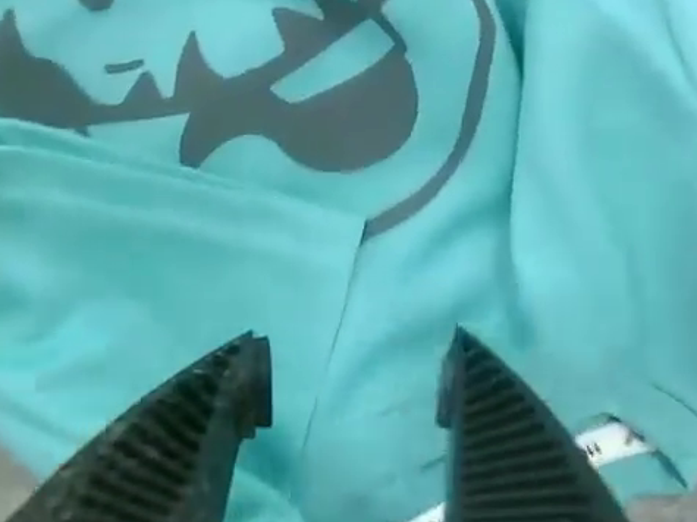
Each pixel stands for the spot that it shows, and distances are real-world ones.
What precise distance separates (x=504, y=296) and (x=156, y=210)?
0.303 feet

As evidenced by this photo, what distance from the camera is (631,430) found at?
189 mm

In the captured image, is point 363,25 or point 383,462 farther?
point 383,462

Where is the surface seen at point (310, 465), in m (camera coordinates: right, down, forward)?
(-0.011, 0.058, 0.188)

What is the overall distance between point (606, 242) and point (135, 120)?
12.4cm

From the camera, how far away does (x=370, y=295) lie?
0.177 metres

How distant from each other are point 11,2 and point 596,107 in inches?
5.67

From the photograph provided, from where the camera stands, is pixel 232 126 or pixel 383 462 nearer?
pixel 232 126

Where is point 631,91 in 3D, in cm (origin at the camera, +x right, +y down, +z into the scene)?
(6.9, -4.1, 16.8)

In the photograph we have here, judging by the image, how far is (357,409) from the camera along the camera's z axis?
185 mm

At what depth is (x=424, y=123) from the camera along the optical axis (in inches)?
6.58

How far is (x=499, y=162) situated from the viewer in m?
0.170

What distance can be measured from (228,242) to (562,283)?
88 mm

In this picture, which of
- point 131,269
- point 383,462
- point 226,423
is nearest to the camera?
point 226,423

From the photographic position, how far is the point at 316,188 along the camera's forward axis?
0.170 meters

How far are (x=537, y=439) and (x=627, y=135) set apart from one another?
0.098 m

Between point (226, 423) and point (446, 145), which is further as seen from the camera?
point (446, 145)

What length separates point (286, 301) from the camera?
176 millimetres

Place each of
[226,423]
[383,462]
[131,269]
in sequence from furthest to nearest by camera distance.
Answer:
[383,462]
[131,269]
[226,423]

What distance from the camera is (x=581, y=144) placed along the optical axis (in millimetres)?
170

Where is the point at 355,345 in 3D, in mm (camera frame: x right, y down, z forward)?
(2, 23, 181)

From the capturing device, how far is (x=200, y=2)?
0.159m

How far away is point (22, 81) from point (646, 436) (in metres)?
0.189
